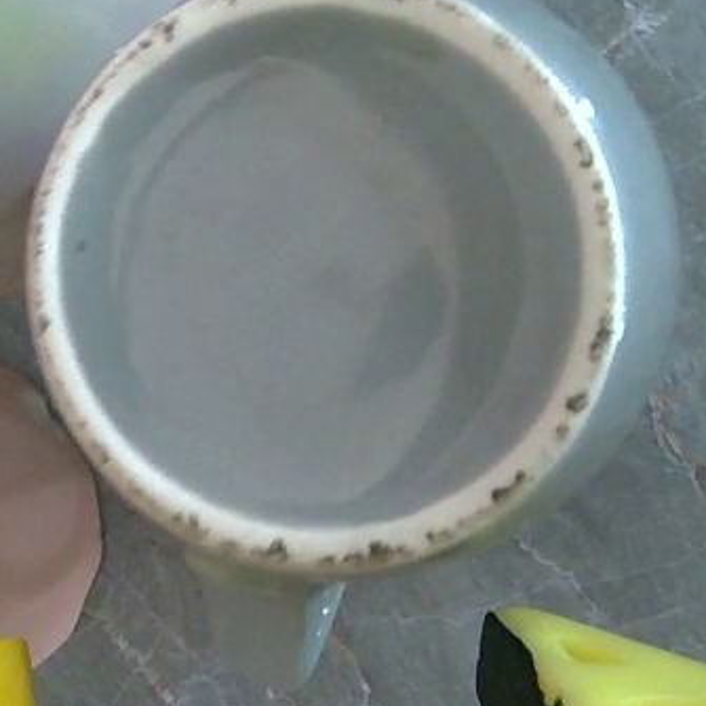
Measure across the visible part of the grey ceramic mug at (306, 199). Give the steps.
Actual size ≈ 5.2 cm
Edges: (176, 11), (526, 515)
Apparent size = √((526 − 176)² + (515 − 11)²) = 614 px
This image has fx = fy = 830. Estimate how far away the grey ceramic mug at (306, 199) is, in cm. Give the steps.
Depth = focal length × actual size / apparent size = 830 × 5.2 / 614 = 7.0 cm
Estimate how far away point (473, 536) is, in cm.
6.9
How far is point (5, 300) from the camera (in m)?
0.195
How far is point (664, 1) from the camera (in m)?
0.151
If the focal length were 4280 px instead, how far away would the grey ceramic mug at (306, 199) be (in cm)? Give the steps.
Depth = focal length × actual size / apparent size = 4280 × 5.2 / 614 = 36.2 cm
